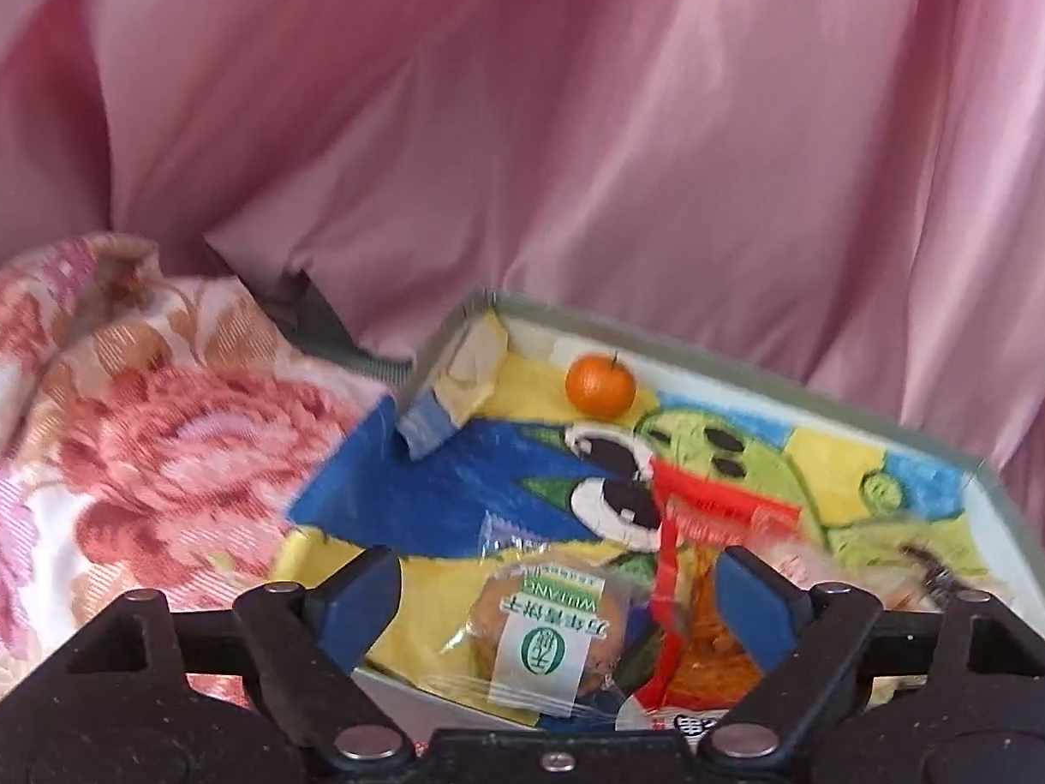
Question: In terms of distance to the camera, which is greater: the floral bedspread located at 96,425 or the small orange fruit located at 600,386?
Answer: The small orange fruit

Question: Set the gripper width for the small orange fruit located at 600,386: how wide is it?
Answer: ~37 millimeters

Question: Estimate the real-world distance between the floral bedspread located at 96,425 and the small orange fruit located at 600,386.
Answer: ~240 millimeters

